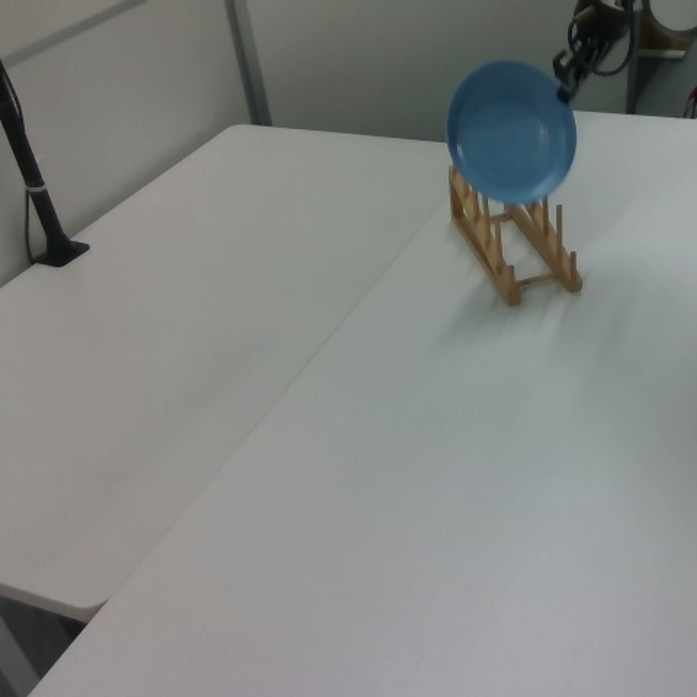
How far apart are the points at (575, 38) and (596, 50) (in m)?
0.04
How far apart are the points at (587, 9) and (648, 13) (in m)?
0.15
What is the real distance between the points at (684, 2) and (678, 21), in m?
0.02
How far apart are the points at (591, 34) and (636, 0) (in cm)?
7.3
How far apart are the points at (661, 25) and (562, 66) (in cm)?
20.1
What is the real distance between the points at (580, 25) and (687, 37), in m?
0.19
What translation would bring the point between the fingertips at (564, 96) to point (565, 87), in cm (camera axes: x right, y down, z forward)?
-0.1, -0.4, -3.0
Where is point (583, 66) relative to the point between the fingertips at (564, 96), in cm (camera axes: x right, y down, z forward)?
1.8, -2.3, -6.4
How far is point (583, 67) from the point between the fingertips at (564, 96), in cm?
7.6
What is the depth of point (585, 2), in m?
1.11
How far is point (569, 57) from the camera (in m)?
1.15
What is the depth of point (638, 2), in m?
1.08
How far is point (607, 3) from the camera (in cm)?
107.9
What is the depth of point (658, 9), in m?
0.96
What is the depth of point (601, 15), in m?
1.10
